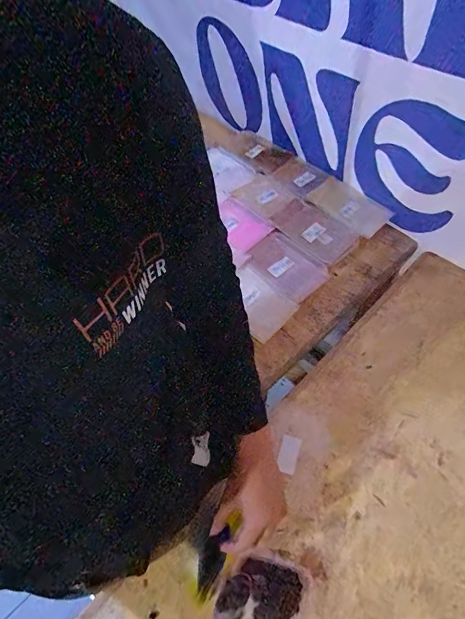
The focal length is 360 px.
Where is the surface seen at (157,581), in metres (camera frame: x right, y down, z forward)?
(-0.115, 0.420, 0.556)

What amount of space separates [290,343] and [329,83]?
0.574 metres

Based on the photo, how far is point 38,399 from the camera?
1.519 feet

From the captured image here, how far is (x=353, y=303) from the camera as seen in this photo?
827mm

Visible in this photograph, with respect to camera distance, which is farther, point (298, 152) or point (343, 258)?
point (298, 152)

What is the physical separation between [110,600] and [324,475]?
0.386 meters

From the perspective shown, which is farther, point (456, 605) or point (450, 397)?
point (450, 397)

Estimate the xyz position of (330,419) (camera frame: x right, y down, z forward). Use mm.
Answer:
(185, 208, 679)

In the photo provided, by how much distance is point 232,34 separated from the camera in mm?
923

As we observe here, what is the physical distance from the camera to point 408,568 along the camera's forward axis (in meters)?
0.559

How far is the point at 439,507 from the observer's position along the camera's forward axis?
1.966 ft

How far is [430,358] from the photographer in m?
0.749

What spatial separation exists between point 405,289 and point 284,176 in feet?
1.517

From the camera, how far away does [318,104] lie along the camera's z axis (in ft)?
2.789

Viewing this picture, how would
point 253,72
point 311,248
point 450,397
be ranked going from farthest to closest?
point 253,72, point 311,248, point 450,397

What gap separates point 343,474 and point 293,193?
0.697 m

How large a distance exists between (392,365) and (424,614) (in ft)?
1.302

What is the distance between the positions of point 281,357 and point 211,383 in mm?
302

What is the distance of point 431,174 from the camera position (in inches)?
30.50

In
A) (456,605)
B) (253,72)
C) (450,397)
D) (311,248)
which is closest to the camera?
(456,605)

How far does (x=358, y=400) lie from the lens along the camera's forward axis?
69.6cm

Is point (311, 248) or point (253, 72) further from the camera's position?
point (253, 72)

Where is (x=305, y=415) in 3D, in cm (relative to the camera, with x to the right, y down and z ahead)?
(14.1, 20.3, 69.0)
